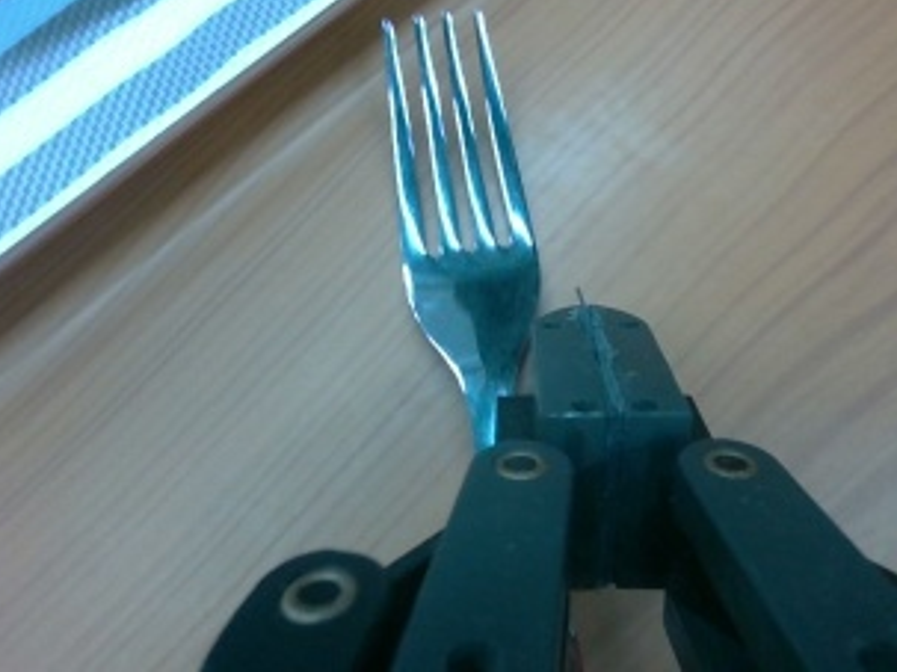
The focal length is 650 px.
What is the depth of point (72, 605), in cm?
10.2
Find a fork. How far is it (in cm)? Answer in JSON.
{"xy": [475, 279], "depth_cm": 10.7}
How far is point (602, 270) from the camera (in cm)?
12.2
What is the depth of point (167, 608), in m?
0.10
